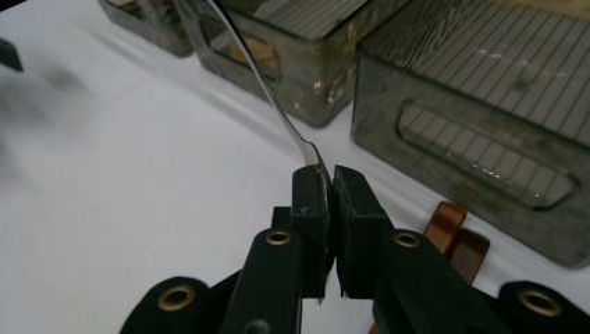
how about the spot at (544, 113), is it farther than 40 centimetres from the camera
Nope.
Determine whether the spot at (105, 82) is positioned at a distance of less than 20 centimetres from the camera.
Nope.
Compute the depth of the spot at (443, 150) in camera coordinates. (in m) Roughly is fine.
0.21 metres.
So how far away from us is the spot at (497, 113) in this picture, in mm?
128 millimetres.
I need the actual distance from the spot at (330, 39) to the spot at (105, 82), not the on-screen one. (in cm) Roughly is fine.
24 centimetres.
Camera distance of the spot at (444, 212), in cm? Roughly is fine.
17 centimetres.
